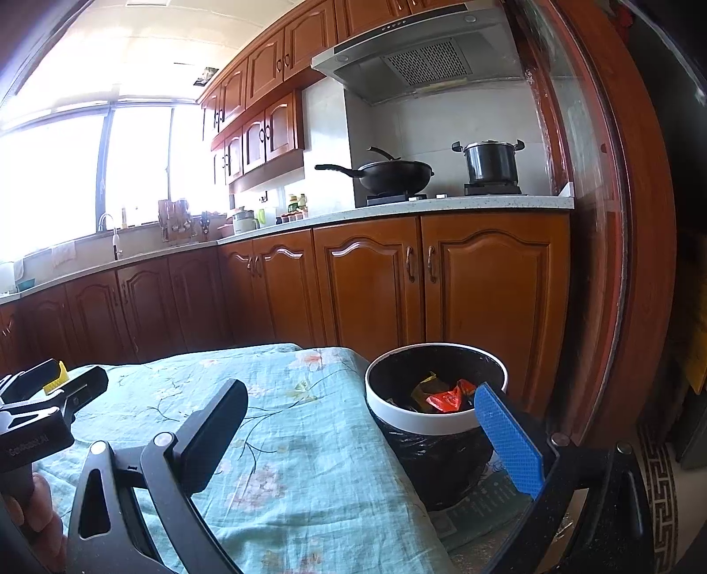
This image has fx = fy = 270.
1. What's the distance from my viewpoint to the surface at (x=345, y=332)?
About 108.7 centimeters
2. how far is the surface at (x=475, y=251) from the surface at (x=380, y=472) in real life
About 66.9 centimeters
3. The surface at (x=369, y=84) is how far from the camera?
About 107.9 centimeters
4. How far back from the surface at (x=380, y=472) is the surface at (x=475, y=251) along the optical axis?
About 50.4 centimeters
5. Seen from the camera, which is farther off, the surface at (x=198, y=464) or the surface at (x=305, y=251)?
The surface at (x=305, y=251)
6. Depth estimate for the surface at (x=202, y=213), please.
About 176.4 centimeters
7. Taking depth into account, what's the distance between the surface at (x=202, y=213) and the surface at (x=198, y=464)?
About 218.3 centimeters
